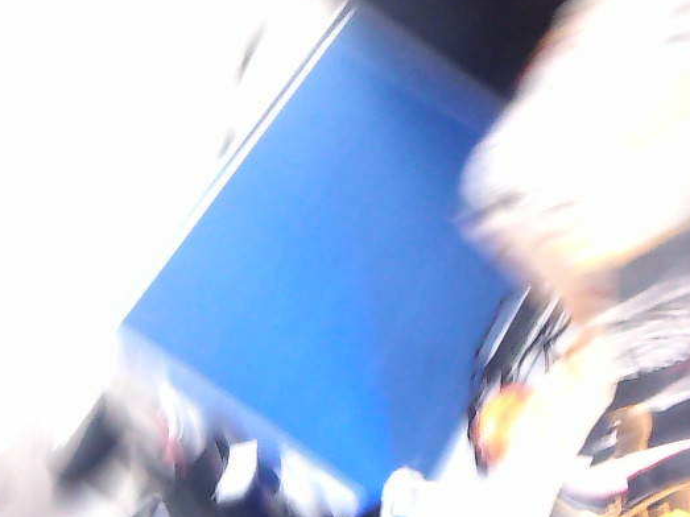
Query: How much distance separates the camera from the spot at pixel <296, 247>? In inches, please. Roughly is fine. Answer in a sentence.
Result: The estimated depth of the spot at pixel <296, 247> from the camera is 29 inches.
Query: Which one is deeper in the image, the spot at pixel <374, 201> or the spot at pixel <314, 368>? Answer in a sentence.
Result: Comparing the spot at pixel <374, 201> and the spot at pixel <314, 368>, the more distant object is the spot at pixel <374, 201>.
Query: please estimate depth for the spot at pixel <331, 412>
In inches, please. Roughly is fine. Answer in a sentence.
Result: The picture puts the spot at pixel <331, 412> at a depth of 27 inches.
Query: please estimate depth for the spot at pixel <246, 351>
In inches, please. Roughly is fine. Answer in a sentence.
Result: The camera depth at the spot at pixel <246, 351> is 26 inches.
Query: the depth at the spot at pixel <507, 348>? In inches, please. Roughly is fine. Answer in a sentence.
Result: From where the picture was taken, the spot at pixel <507, 348> is about 29 inches away.
